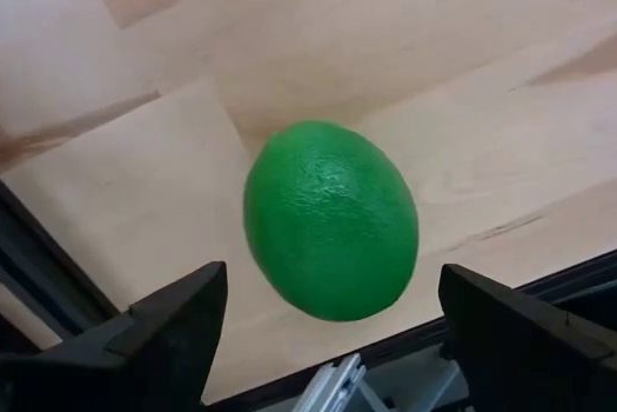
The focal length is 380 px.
(1) Would a 100mm slot accommodate the green fruit widthwise? Reply YES or NO.
Solution: YES
(2) In this picture, how far from the camera is the green fruit (millimetres)? Just the number.
Solution: 130
